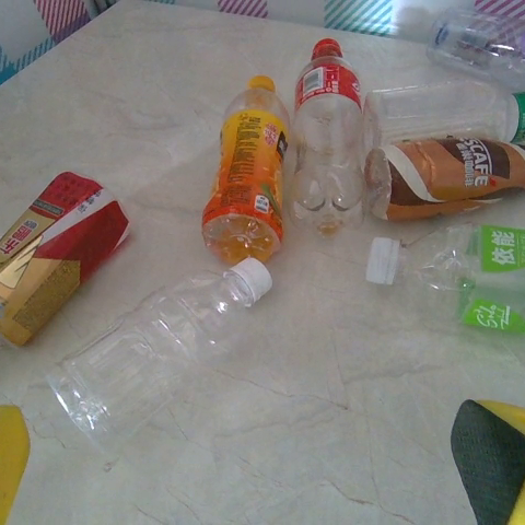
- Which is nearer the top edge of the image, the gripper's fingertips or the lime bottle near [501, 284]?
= the lime bottle near [501, 284]
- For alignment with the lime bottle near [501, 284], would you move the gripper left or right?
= right
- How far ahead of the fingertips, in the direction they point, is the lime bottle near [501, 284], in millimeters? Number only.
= 153
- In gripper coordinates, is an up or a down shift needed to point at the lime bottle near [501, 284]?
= down
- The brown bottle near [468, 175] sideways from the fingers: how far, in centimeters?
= right: 16.7
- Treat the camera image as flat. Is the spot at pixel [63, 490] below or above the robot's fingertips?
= below
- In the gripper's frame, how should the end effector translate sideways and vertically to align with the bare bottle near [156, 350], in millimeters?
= left: 49, down: 91
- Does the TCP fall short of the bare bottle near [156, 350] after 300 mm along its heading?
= no
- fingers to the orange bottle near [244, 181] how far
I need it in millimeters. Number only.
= 254
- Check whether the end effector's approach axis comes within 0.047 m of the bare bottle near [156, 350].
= no
